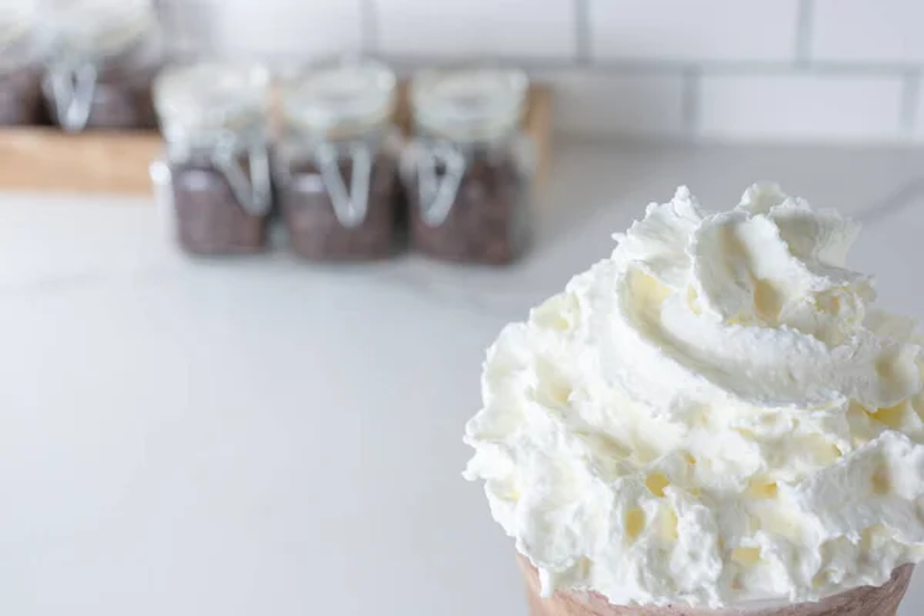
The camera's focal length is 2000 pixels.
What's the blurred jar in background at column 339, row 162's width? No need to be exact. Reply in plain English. Around 3 inches, I'd say.
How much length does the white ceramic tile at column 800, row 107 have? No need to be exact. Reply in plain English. Probably 5 inches.
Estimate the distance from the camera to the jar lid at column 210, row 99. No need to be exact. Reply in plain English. That's 45 inches.
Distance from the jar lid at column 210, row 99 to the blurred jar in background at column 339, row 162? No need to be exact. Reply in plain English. approx 3 inches
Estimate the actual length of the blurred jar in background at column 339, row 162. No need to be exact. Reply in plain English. It comes to about 4 inches.
